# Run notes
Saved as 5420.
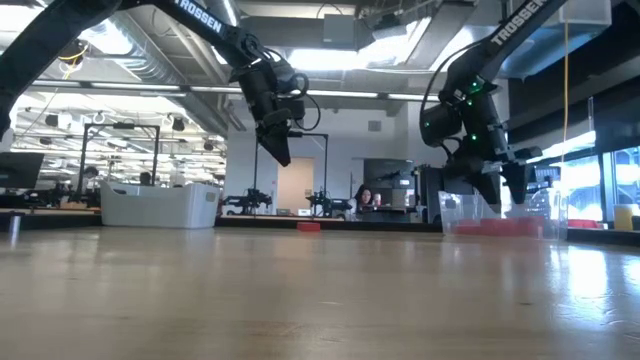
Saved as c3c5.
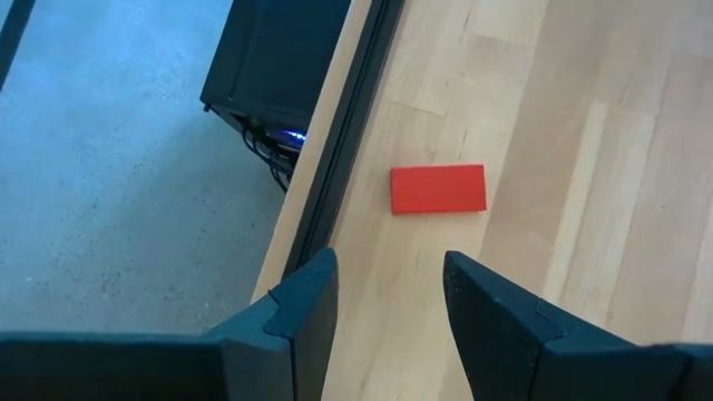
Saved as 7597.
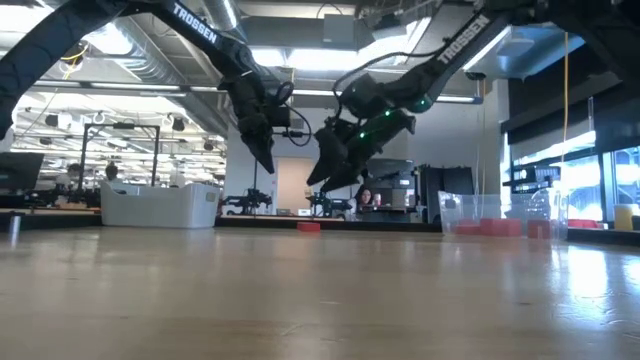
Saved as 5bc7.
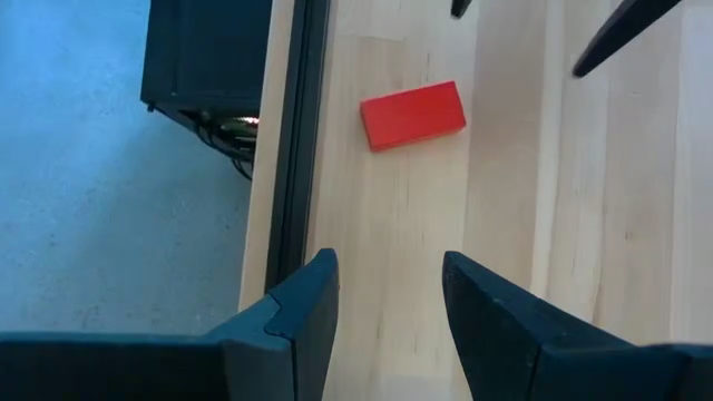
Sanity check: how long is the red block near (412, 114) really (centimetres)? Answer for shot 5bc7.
6.3

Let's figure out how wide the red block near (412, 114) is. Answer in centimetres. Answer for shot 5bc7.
3.2

